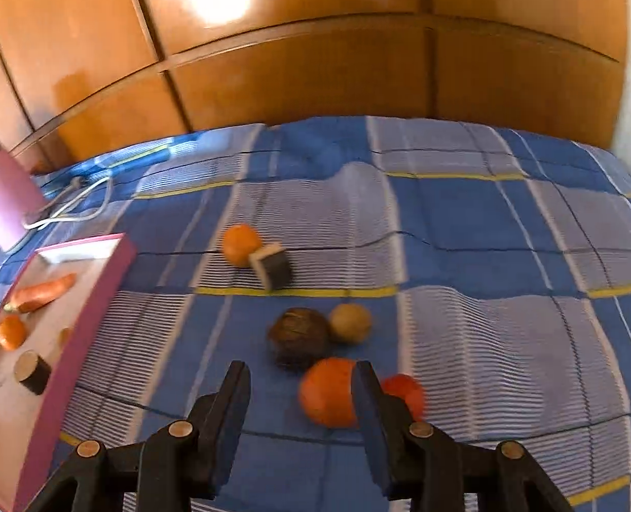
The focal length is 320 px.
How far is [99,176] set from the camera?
50.3 cm

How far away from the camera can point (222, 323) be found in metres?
0.223

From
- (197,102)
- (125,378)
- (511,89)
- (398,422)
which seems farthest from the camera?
(197,102)

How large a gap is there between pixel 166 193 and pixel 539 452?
0.455 metres

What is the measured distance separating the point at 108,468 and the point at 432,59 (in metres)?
0.500

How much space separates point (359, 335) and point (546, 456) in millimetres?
142

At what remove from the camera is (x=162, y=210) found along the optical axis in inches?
13.85

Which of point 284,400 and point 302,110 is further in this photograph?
point 302,110

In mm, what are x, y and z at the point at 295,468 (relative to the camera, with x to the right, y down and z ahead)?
(-10, 113, 142)

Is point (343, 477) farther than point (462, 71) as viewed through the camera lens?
No

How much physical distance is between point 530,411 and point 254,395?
0.557ft

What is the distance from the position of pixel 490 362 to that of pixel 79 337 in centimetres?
30.6

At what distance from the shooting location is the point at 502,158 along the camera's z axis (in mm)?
317

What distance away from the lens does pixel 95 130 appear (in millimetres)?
456

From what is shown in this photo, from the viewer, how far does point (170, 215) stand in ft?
1.112

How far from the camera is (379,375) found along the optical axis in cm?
17.7

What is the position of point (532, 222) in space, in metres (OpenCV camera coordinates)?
(0.207, -0.037, 0.249)

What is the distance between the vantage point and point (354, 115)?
1.430 ft

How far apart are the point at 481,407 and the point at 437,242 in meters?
0.140

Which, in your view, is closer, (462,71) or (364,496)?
(364,496)

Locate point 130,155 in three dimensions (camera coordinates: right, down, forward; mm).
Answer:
(-330, -191, 481)

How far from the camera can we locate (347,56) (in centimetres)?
37.4

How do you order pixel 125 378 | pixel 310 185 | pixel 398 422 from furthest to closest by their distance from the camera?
pixel 310 185, pixel 125 378, pixel 398 422
